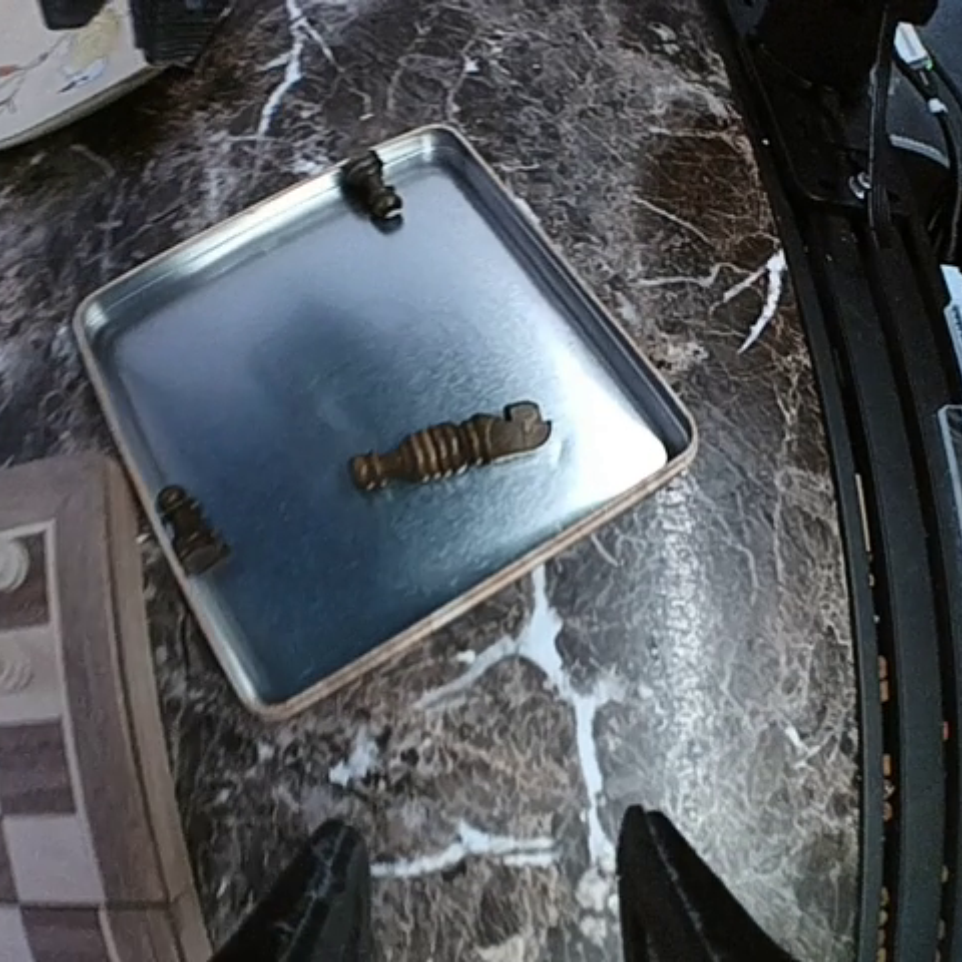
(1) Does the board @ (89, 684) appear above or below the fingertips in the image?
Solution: Above
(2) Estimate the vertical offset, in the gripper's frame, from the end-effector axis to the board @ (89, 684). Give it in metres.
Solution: 0.039 m down
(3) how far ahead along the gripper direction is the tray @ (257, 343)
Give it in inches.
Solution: 6.8 in
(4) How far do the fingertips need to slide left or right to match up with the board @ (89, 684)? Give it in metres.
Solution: 0.119 m left
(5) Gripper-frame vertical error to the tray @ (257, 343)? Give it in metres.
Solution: 0.037 m up
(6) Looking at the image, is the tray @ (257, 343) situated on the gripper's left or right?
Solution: Left
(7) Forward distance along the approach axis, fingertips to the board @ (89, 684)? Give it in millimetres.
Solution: 74 mm
